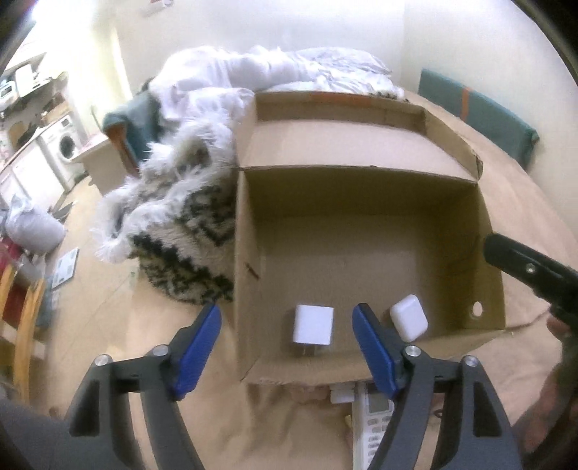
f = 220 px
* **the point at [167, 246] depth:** 238 millimetres
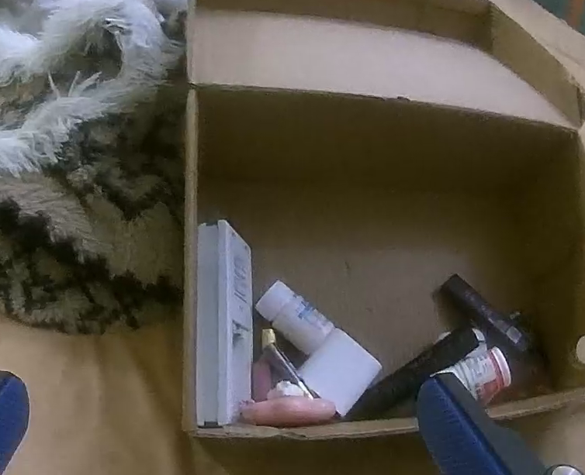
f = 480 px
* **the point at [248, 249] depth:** 313 millimetres
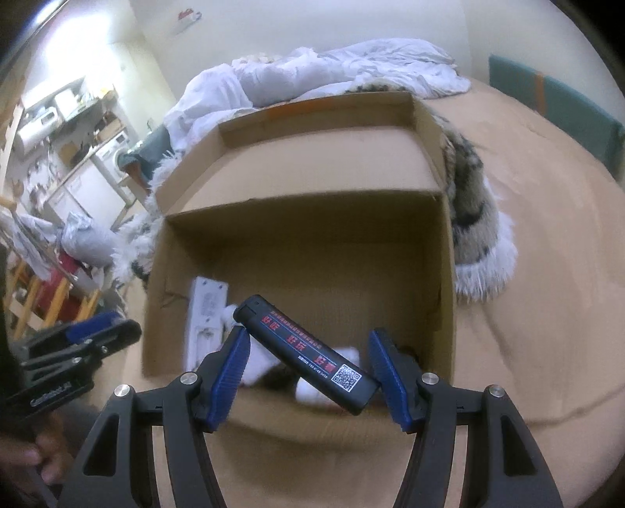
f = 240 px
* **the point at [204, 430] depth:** 61 millimetres
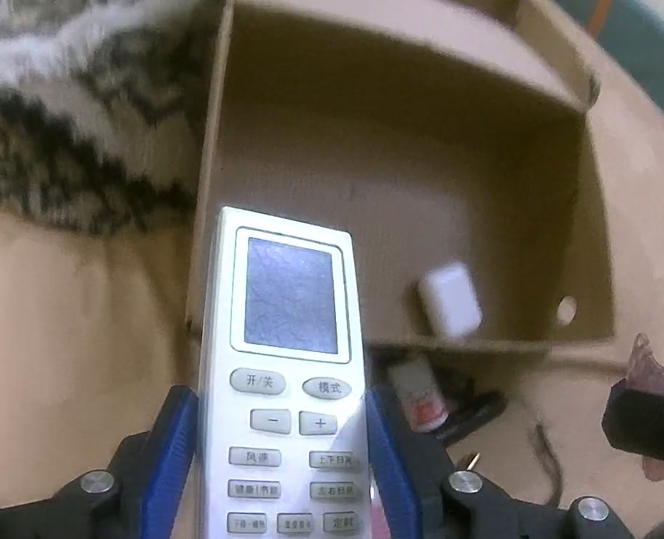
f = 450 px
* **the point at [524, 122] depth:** 329 millimetres
